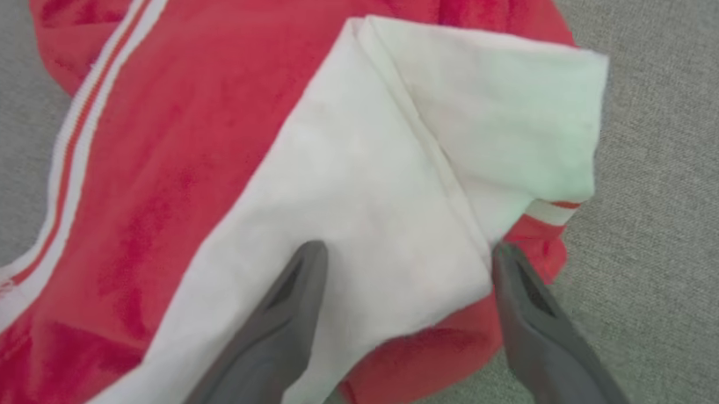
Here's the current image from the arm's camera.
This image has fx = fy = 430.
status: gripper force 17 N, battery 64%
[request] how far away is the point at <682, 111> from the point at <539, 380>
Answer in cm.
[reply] Just about 13.8 centimetres.
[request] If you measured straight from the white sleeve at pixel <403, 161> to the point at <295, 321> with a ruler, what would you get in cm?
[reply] Roughly 4.3 centimetres in a straight line.
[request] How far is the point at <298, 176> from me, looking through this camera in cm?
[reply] The camera is 10.4 centimetres from the point at <298, 176>.
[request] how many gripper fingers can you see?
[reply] two
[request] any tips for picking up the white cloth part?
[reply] pinch a fold of it gently and lift slowly so it doesn't drag the rest along.
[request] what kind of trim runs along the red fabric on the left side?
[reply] it has two white stripes with a thin red line between them.
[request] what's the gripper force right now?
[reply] 17 N
